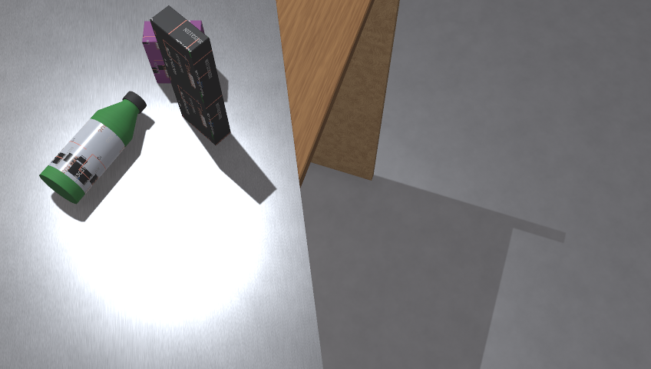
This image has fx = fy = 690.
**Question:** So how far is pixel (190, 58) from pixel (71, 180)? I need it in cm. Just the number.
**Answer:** 23

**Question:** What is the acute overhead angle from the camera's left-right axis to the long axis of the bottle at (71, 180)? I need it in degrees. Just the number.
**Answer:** 58

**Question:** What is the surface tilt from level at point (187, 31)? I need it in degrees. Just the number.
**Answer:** 0

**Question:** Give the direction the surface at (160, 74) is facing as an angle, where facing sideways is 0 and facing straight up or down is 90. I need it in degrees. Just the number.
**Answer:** 0

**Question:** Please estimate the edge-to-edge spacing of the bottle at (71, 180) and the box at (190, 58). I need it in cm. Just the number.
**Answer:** 4

